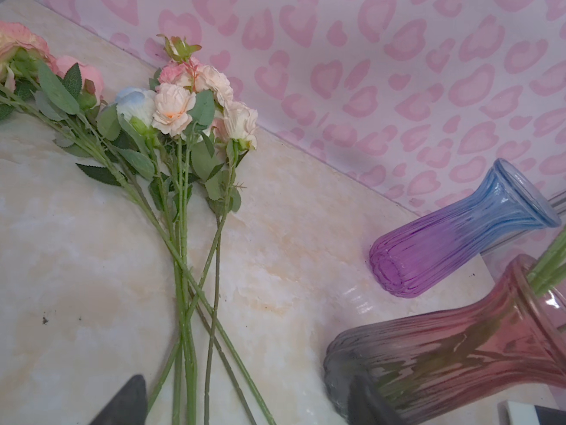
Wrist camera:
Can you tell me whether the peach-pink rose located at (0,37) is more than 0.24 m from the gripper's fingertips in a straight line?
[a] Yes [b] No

[a] Yes

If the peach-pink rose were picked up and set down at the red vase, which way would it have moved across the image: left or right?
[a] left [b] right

[b] right

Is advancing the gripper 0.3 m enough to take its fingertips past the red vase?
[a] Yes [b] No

[a] Yes

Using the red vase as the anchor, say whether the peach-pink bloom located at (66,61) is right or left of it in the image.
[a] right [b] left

[b] left

